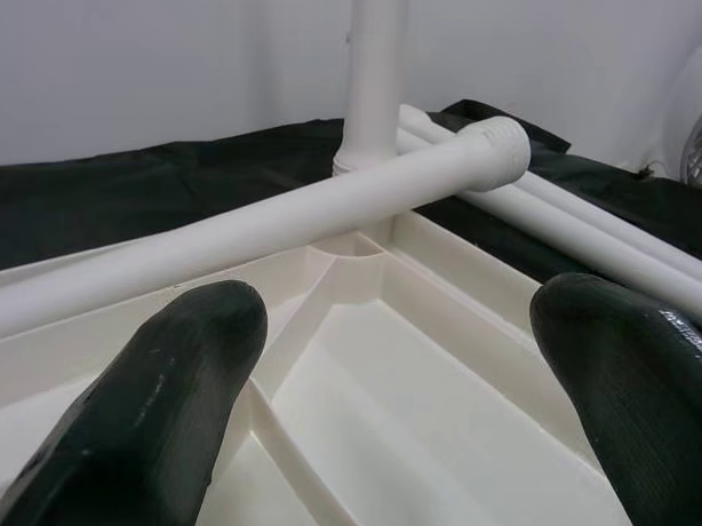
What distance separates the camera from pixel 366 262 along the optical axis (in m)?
0.281

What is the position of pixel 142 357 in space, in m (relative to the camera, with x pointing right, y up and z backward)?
(-0.029, -0.013, -0.066)

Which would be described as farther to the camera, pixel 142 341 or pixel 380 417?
pixel 380 417

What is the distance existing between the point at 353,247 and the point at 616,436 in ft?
0.734

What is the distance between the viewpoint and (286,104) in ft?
1.748

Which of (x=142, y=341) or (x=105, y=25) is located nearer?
(x=142, y=341)

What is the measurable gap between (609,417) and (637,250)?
301 mm

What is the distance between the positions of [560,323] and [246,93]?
1.550 ft

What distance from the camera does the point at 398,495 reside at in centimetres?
17.4

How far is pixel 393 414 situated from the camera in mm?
209

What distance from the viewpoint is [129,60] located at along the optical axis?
404 mm

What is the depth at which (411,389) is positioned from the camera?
22.3 cm

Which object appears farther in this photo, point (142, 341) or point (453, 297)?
point (453, 297)

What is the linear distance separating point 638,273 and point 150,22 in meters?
0.436

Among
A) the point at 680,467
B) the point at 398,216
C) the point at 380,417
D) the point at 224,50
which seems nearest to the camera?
the point at 680,467

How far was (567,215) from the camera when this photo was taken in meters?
0.355

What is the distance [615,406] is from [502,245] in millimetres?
291

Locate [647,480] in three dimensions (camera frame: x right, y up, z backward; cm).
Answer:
(4.3, -3.2, -6.6)

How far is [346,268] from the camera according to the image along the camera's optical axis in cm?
27.6

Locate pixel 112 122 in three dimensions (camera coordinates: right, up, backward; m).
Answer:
(-0.212, 0.124, -0.415)

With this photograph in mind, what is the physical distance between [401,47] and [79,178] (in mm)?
281

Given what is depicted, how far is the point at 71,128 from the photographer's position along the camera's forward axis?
395 millimetres

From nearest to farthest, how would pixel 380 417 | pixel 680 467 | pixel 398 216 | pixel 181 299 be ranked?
pixel 680 467
pixel 181 299
pixel 380 417
pixel 398 216
